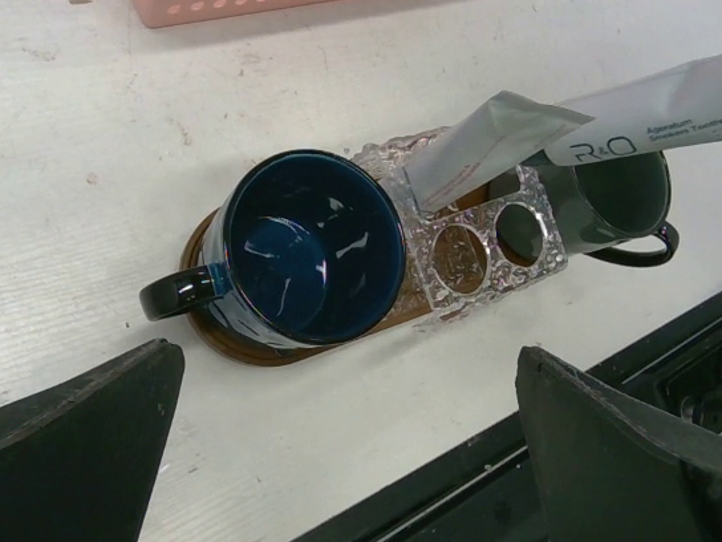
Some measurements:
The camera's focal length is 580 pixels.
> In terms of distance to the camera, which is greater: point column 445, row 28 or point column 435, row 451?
Point column 445, row 28
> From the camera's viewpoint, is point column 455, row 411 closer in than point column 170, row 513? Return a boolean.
False
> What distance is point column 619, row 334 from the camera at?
Approx. 0.497 metres
